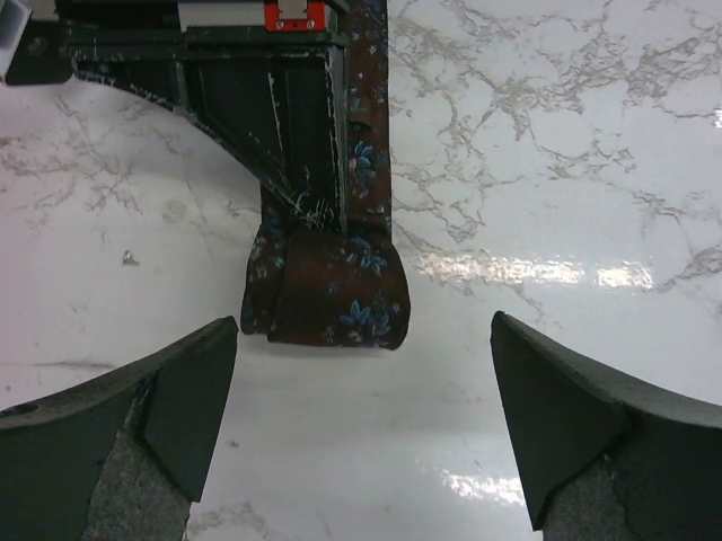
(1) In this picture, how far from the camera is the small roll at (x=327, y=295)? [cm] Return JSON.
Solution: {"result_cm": 16.5}
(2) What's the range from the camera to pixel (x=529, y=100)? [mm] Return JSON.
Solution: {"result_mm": 222}
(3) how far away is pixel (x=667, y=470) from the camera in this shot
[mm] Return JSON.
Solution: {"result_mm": 63}
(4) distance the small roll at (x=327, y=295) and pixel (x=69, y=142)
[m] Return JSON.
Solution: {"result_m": 0.174}
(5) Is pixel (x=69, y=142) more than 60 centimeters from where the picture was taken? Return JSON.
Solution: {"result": false}
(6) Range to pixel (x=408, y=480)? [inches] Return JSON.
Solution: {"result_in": 7.7}
